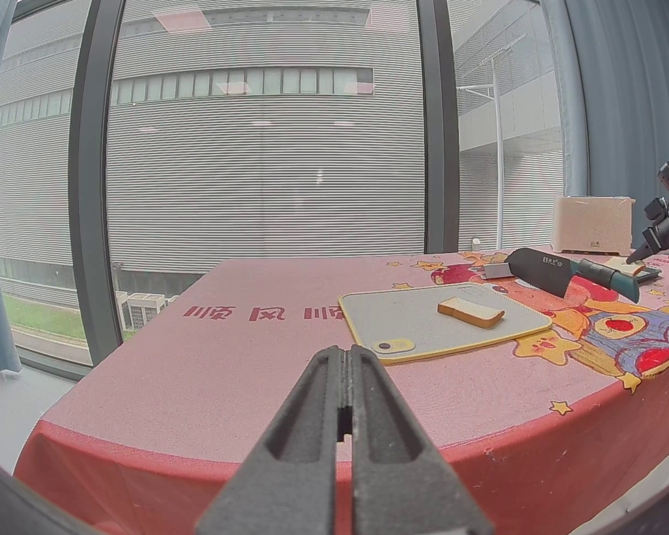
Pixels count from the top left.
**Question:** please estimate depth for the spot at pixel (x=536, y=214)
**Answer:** 1.214 m

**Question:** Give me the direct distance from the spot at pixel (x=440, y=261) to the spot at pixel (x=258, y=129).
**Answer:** 0.854 m

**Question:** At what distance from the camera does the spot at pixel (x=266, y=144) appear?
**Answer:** 1.059 m

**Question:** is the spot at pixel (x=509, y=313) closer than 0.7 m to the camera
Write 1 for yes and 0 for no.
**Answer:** 1

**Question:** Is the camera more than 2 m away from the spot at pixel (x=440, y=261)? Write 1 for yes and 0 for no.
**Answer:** 0

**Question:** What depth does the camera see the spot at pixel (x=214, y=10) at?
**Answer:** 0.868 m

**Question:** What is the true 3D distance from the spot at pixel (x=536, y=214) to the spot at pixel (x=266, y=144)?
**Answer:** 1.290 m

